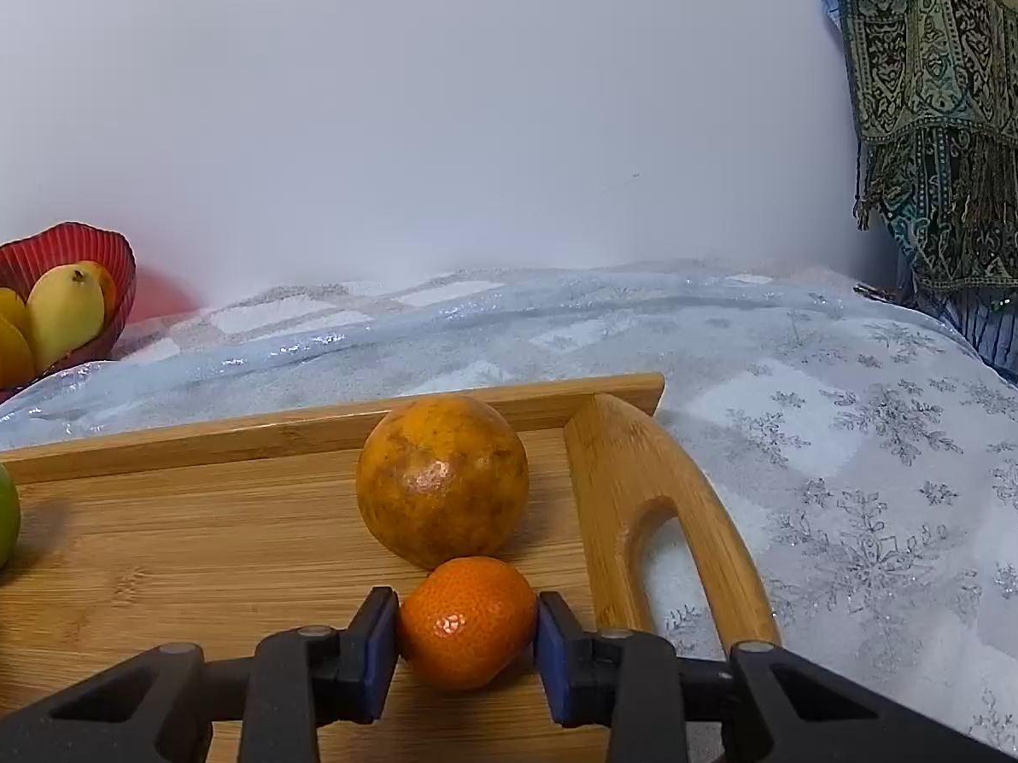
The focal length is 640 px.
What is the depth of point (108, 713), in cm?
7.4
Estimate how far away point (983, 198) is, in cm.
37.5
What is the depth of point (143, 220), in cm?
57.8
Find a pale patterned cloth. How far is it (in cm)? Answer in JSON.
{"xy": [940, 545], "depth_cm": 18.5}
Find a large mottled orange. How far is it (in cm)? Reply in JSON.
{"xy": [441, 480], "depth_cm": 17.5}
